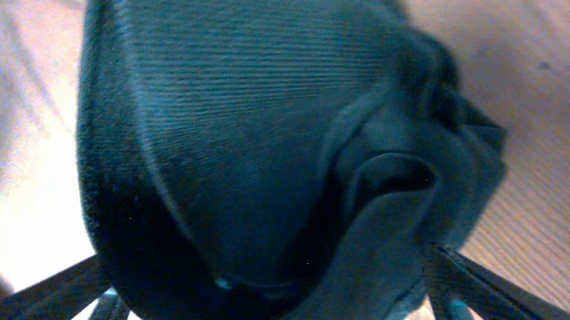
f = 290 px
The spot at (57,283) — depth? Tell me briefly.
Approximately 6.4 cm.
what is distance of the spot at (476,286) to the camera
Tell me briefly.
About 7.0 cm from the camera.
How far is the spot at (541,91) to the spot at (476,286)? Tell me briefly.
Straight line: 17.2 cm.
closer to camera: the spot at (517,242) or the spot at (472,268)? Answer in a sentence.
It looks like the spot at (472,268) is nearer.
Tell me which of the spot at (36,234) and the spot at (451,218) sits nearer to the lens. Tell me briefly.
the spot at (451,218)
